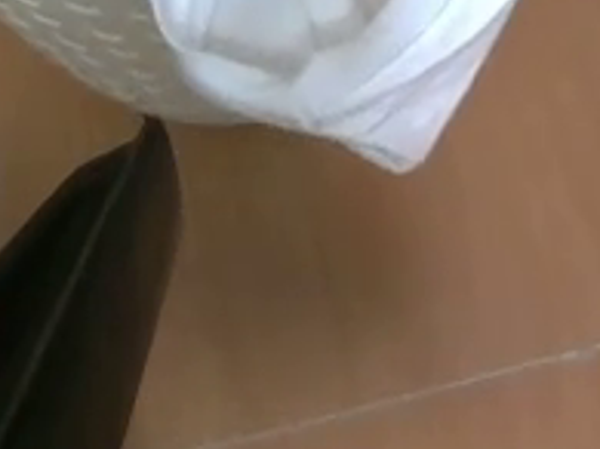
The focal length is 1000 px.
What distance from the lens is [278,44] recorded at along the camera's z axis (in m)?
0.413

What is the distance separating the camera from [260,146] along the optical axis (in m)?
0.752

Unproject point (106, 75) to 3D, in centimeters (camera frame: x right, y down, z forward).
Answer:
(-12.1, -9.6, 66.3)

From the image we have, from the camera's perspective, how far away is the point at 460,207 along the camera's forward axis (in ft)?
2.363

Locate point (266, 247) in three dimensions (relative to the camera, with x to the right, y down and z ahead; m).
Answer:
(-0.022, 0.017, 0.732)

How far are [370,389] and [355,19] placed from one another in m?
0.346

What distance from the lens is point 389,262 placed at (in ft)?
2.352

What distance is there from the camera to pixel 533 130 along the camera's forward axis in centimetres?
72.8

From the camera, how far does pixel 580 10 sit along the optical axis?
75.2 cm

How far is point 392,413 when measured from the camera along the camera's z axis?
2.249 ft

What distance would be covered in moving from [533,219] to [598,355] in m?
0.109

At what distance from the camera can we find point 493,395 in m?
0.680

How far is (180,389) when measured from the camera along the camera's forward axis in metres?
0.711

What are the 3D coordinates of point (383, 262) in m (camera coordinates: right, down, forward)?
(0.062, 0.028, 0.717)
